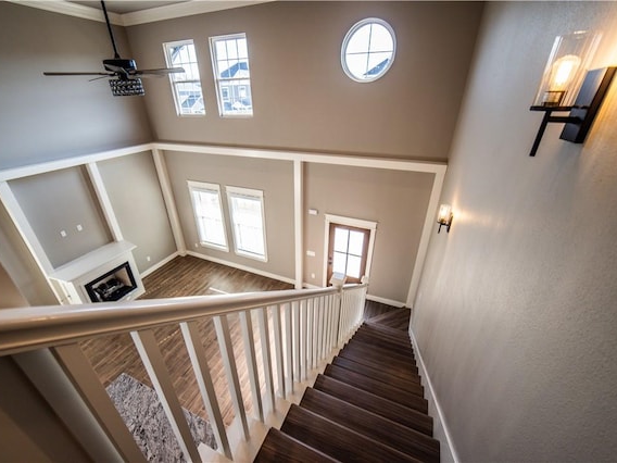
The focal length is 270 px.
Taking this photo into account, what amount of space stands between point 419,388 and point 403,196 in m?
2.85

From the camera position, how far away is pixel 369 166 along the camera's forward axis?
4.47 meters

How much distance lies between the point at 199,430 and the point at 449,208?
390 cm

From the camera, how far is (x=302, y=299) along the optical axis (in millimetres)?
1558

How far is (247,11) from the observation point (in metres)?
4.20

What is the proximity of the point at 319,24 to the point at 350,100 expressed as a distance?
3.68ft

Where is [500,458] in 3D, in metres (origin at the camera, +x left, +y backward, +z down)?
(-0.85, -1.23, 1.01)

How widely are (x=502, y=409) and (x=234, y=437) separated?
48.5 inches

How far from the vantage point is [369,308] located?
5.46 metres

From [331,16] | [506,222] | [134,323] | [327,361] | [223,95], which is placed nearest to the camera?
[134,323]

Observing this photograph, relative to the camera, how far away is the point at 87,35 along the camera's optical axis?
457 cm

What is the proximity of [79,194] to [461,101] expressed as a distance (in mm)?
6427

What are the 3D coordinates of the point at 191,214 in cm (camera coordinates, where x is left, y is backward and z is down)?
(289, -651, -41)

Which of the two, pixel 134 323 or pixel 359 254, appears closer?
pixel 134 323

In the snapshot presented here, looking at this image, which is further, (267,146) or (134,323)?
(267,146)

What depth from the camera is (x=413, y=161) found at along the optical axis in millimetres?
4202

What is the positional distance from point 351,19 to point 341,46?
0.33m

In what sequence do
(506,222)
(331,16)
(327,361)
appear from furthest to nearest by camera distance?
1. (331,16)
2. (327,361)
3. (506,222)

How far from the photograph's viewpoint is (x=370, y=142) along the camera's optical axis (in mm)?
4379

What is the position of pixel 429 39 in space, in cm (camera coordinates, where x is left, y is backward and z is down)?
(-157, -359, -250)

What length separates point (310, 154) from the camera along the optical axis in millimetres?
4700

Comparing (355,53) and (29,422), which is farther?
(355,53)

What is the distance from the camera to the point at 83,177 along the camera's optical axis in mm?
4797
